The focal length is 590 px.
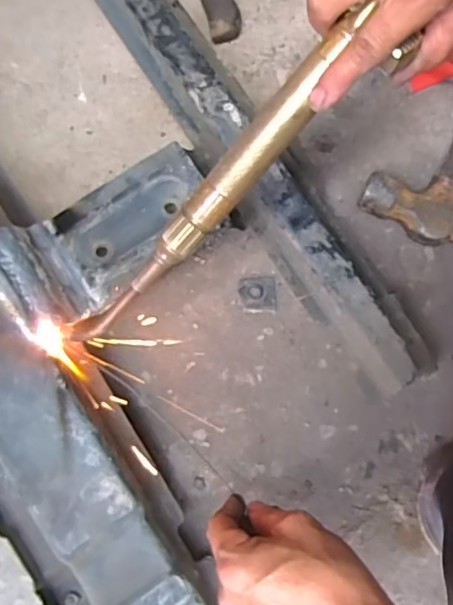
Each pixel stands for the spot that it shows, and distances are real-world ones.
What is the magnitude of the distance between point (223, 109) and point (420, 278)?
0.243m

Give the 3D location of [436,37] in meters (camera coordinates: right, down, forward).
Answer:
(0.119, -0.150, 0.328)

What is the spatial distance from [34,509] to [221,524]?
14.0cm

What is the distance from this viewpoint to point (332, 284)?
49.2cm

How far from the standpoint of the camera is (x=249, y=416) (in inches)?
21.29

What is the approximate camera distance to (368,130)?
23.35 inches

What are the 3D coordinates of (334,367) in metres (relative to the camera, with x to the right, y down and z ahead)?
(0.100, 0.060, 0.543)

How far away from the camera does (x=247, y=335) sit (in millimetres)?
557

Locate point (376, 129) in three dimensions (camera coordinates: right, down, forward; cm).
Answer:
(15.3, -17.6, 59.5)

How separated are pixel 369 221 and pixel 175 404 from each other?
0.837 ft

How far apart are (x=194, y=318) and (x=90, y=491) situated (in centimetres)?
18.2

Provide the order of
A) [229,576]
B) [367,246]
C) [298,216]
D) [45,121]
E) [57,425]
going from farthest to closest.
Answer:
[45,121] > [367,246] > [298,216] > [57,425] > [229,576]

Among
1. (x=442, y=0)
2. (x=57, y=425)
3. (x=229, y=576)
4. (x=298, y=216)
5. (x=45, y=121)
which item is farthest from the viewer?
(x=45, y=121)

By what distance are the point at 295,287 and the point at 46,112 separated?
0.330 meters

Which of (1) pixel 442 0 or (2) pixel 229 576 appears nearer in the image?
(1) pixel 442 0

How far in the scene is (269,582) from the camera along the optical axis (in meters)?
0.365

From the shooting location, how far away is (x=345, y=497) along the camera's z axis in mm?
516

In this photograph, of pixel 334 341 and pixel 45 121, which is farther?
pixel 45 121

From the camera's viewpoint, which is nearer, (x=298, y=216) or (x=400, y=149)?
(x=298, y=216)

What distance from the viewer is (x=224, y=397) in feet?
1.792

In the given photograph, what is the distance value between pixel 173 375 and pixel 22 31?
0.415 m

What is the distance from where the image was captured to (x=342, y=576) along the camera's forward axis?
1.180 feet

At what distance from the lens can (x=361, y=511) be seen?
51.0cm
